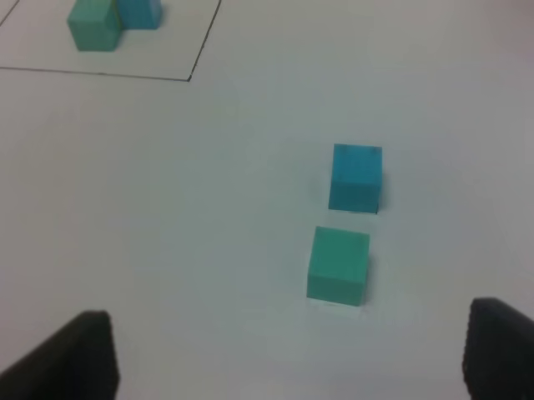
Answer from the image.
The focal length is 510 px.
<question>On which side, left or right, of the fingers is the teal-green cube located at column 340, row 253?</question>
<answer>right</answer>
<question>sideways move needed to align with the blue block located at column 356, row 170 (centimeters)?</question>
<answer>8 cm to the right</answer>
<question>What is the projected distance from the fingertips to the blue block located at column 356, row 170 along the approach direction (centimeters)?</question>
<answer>28 cm</answer>
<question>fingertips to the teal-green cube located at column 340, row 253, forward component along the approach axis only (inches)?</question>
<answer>9 in</answer>
